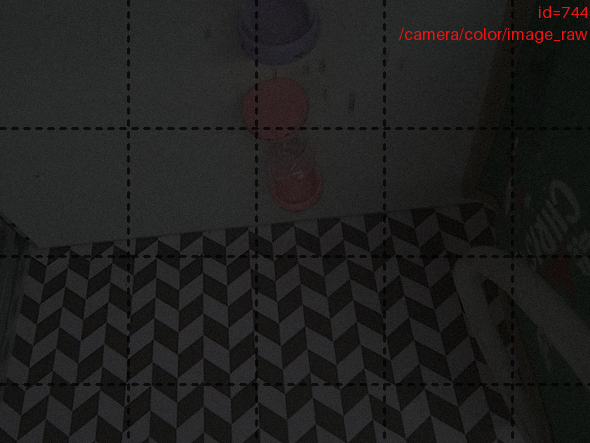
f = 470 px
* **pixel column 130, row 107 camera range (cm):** 32.6
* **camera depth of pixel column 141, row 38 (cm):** 27.4
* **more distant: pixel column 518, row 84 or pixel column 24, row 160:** pixel column 24, row 160
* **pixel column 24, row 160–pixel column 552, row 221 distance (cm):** 37.6
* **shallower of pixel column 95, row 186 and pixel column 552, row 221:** pixel column 552, row 221
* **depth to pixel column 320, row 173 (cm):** 39.2
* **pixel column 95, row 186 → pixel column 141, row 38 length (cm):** 18.2
